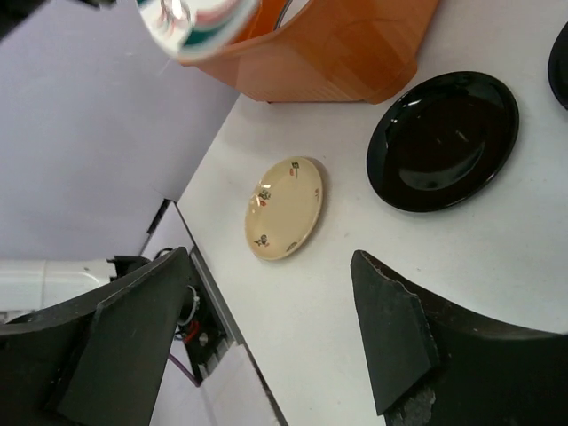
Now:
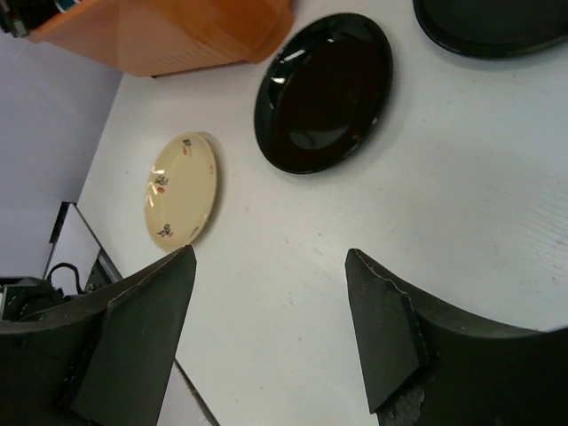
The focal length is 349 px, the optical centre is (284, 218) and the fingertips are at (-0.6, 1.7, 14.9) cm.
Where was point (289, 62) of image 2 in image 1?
[409, 108]
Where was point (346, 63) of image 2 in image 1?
[468, 116]
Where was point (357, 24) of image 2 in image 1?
[484, 83]
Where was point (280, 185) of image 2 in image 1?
[384, 218]
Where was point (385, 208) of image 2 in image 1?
[491, 256]
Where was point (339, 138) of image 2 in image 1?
[452, 184]
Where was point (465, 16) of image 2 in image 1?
out of view
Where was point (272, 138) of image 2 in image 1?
[382, 173]
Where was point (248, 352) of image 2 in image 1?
[329, 366]
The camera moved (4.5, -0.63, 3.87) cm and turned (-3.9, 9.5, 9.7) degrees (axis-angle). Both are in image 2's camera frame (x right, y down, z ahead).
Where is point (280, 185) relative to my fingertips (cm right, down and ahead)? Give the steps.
In image 1: (384, 218)
Lens distortion: small
With the camera's turn undone = (384, 218) rotated by (3.9, -9.5, -9.7) degrees = (321, 183)
Shift in x = 321 - 280 = 41 px
Pixels from centre = 321 - 284 = 37 px
Depth = (focal length · move right - pixels from centre · move ahead) / shift = (349 · 4.5 - 37 · 3.87) / 41 = (1570.5 - 143.19) / 41 = 1427.31 / 41 = 34.8 cm
Right of the camera = (x - centre x) · depth / focal length = (280 - 284) · 34.8 / 349 = -0.4 cm
Down from the camera = (y - centre y) · depth / focal length = (185 - 218) · 34.8 / 349 = -3.3 cm
Offset = (right, down, depth) - fingertips = (-0.4, -3.3, 34.8) - (-0.6, 1.7, 14.9) = (0.2, -5.0, 19.9) cm
Between the fingers? no
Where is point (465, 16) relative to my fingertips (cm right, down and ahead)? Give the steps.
In image 1: out of view, so can't triangulate
Estimated depth ≈ 24.7 cm
Right of the camera ≈ 13.0 cm
Down from the camera ≈ -14.5 cm
Offset = (right, down, depth) - fingertips = (13.0, -14.5, 24.7) - (-0.6, 1.7, 14.9) = (13.6, -16.2, 9.8) cm
Between the fingers? no
